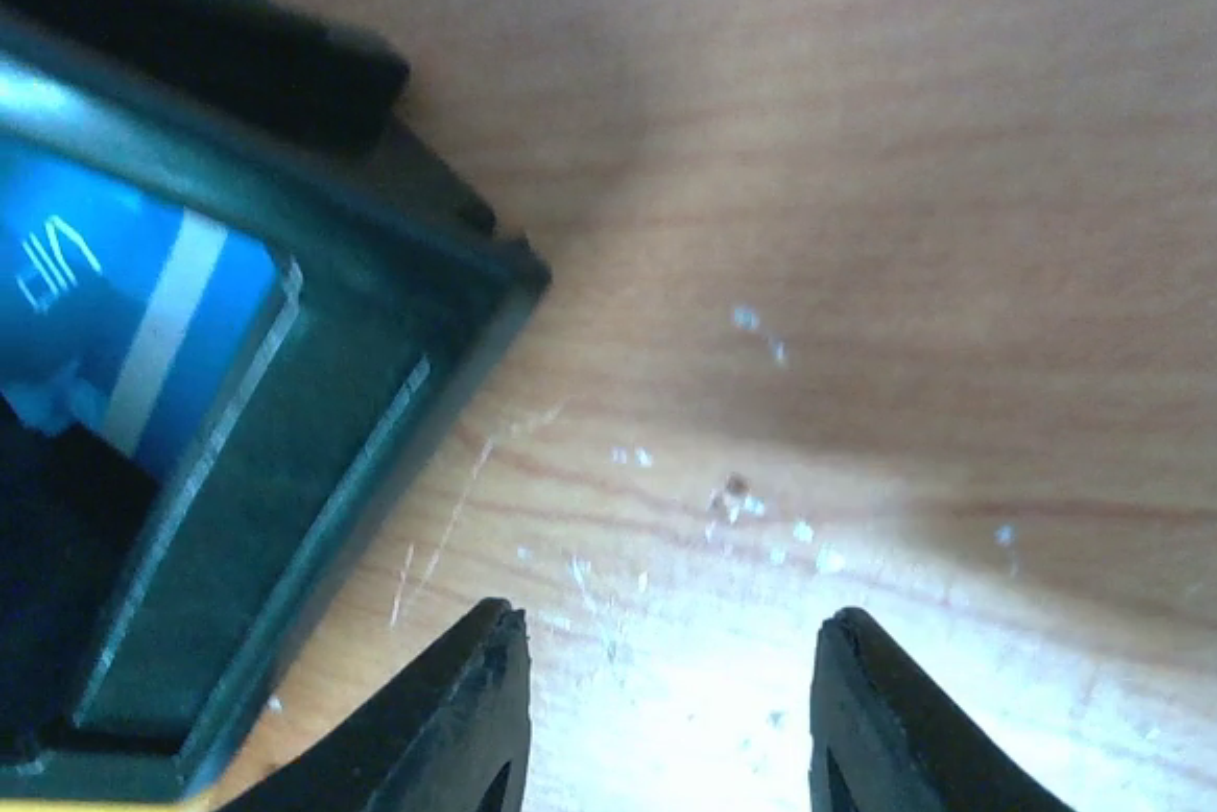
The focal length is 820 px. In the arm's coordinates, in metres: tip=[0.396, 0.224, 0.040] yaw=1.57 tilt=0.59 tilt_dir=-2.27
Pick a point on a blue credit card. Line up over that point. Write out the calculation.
Blue credit card: at (132, 299)
Going straight down, the gripper lands at: (769, 558)
Error right in the image: about -0.117 m
Error up in the image: about 0.038 m
Image right, in the arm's axes = (cos(yaw), sin(yaw)) = (cos(1.57), sin(1.57)) = (0.001, 1.000)
Image up, in the arm's axes = (-sin(yaw), cos(yaw)) = (-1.000, 0.001)
Move = error right * image right + error up * image up = -0.117 * (0.001, 1.000) + 0.038 * (-1.000, 0.001) = (-0.038, -0.117) m
Target = tip + move = (0.396, 0.224) + (-0.038, -0.117) = (0.358, 0.107) m
Length of the move = sqrt((-0.038)^2 + (-0.117)^2) = 0.123 m
Lined up to begin with (within 0.02 m)? 0.123 >= 0.02, so no
